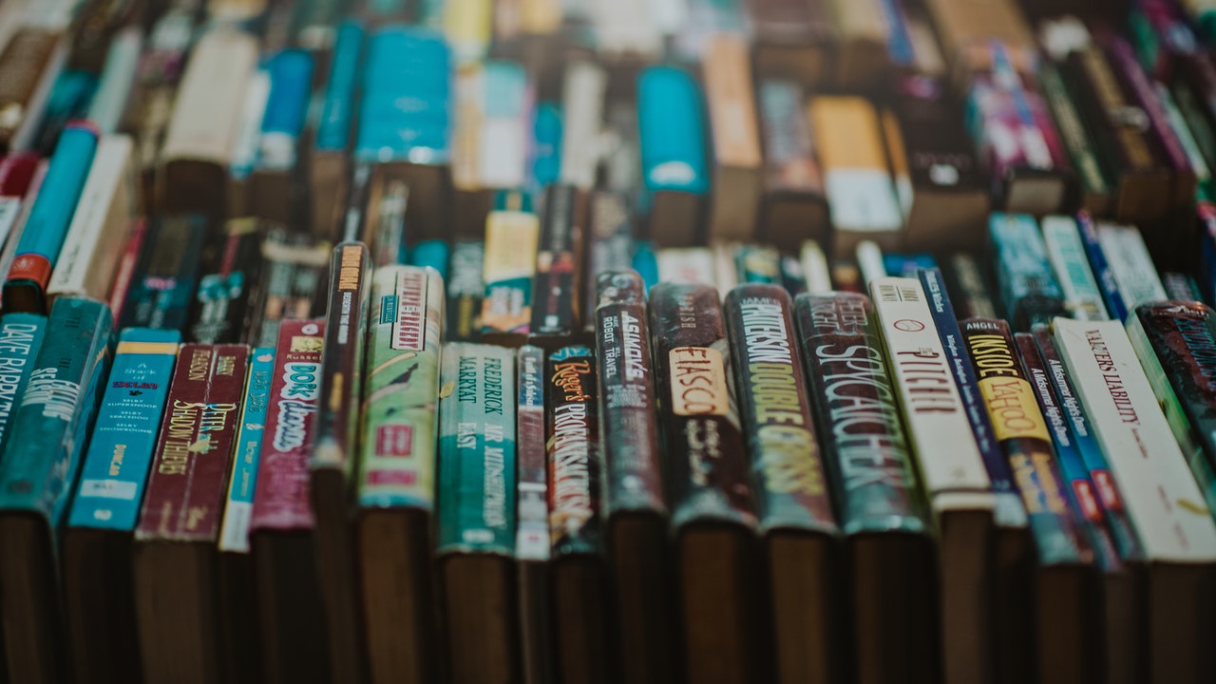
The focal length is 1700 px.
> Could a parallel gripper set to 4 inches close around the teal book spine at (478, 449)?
Yes.
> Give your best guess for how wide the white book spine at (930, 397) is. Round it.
Roughly 1 inch.
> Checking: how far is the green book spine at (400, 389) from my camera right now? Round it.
Roughly 32 inches.
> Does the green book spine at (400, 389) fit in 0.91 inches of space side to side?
No.
